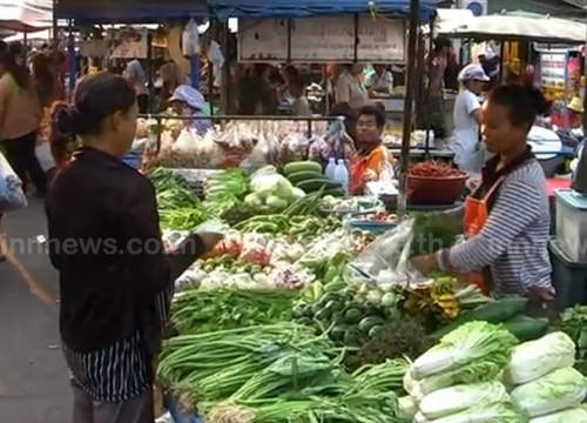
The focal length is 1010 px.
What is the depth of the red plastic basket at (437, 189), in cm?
643.0
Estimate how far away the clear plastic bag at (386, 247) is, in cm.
455.5
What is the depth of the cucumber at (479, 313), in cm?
365.0
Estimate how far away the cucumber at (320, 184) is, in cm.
704.7
